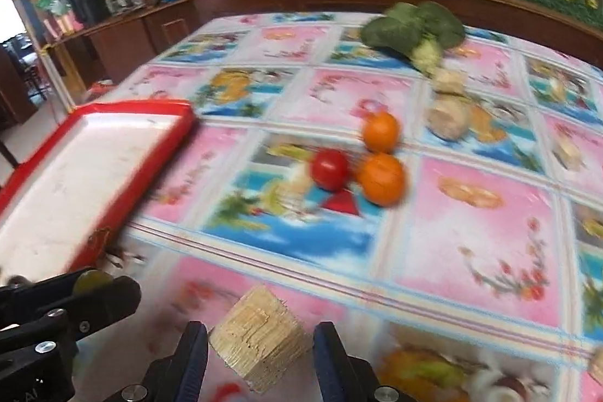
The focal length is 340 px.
The red tomato lies at roughly 22.8 cm from the camera.
The tan cut block lies at roughly 11.1 cm from the camera.
The leafy green vegetable lies at roughly 30.3 cm from the camera.
The tan cut block measures 2.9 cm across.
The red tomato seen at (329, 169) and the tan cut block seen at (261, 346) are 15.3 cm apart.
The real-world width of the red tomato is close to 3.0 cm.
